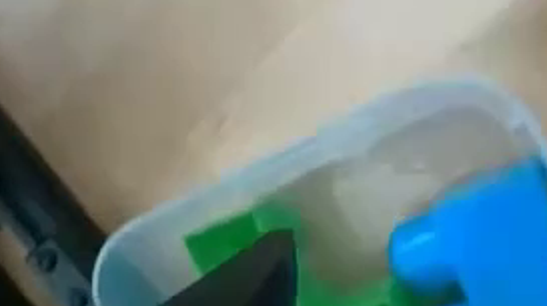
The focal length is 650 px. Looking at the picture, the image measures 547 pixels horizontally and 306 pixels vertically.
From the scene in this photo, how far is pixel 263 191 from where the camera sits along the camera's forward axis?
0.267 m

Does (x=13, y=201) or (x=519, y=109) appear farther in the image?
(x=13, y=201)

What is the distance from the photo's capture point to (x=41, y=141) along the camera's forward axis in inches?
11.74

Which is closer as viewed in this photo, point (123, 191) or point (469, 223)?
point (469, 223)

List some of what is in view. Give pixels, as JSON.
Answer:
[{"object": "clear tray", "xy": [309, 185]}]

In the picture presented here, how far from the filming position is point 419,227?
0.217m

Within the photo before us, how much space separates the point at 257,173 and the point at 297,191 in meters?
0.018

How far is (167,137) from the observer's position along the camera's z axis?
0.910 feet

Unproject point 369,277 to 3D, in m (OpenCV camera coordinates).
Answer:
(0.039, 0.050, 0.259)

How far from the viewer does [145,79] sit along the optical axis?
10.87 inches

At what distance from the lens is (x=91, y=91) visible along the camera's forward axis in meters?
0.285

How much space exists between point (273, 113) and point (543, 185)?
0.108m

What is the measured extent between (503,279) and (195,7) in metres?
0.156

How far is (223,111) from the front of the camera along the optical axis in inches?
10.50

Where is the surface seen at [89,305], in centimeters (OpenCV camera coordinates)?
(-7.6, 6.4, 28.3)

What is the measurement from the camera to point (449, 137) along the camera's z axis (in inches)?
9.39

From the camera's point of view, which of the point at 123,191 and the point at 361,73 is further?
the point at 123,191

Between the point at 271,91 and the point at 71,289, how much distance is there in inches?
4.65
